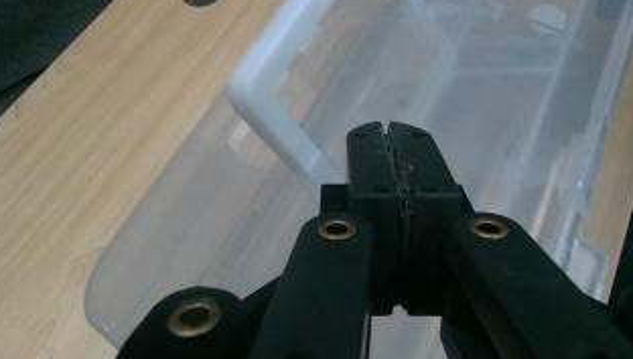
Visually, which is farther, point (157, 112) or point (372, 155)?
point (157, 112)

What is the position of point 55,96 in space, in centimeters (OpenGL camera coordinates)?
(-27.2, 8.8, -48.1)

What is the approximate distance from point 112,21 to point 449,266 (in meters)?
0.544

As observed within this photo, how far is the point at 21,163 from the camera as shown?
0.452 metres

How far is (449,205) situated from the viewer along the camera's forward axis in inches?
3.30

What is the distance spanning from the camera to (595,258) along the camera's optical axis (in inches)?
11.99

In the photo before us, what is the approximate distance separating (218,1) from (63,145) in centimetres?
22.9

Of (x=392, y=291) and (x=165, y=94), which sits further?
(x=165, y=94)

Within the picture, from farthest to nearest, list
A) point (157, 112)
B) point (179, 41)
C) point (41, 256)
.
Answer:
1. point (179, 41)
2. point (157, 112)
3. point (41, 256)

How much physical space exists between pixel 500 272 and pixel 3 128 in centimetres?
53.5

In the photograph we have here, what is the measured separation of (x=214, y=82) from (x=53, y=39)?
1.157m

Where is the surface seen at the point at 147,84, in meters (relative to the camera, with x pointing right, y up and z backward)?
(-0.178, 0.101, -0.478)

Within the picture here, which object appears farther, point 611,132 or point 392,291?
point 611,132

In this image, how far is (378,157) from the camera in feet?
0.336

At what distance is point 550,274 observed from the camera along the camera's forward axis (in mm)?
63

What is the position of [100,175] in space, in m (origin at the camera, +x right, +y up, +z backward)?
(-0.206, 0.004, -0.440)

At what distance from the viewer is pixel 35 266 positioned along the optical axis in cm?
41.0

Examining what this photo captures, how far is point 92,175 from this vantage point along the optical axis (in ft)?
1.446

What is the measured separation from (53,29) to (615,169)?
1518mm

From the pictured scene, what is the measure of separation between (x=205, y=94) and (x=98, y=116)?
11.0 centimetres

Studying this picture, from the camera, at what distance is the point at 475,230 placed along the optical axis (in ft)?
0.249

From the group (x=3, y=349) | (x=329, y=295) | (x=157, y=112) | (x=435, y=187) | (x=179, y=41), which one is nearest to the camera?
(x=329, y=295)

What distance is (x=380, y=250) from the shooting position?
0.087 metres
